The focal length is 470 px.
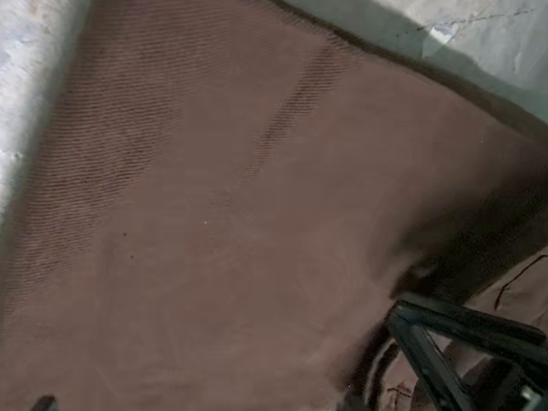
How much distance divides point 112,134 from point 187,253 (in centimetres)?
7.0

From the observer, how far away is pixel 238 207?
0.21m

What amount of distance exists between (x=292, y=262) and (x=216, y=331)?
0.169ft

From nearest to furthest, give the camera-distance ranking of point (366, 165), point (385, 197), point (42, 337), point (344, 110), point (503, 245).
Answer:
point (42, 337) → point (344, 110) → point (366, 165) → point (385, 197) → point (503, 245)

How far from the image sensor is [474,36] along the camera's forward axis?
273 millimetres

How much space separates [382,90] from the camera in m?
0.21

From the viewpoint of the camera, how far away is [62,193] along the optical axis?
0.15 m

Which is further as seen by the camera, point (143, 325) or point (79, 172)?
point (143, 325)

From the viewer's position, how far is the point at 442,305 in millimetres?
299

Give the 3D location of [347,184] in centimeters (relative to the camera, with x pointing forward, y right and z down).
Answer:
(24.3, 3.4, -1.1)

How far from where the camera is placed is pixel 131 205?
0.566 feet

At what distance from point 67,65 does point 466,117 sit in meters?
0.20

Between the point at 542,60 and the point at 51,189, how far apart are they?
1.027ft

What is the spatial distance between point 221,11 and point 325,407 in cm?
30.4

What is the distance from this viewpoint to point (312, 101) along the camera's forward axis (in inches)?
7.69

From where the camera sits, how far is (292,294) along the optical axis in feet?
0.89

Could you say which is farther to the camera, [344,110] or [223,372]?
[223,372]

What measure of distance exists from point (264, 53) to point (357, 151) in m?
0.08

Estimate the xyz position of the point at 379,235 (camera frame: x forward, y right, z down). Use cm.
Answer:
(28.7, 5.7, 1.4)

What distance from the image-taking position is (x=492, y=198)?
324 mm

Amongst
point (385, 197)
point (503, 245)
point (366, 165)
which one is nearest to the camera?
point (366, 165)

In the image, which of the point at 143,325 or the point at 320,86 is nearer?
the point at 320,86

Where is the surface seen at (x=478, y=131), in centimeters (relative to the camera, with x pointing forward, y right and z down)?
(27.3, 10.7, -3.9)
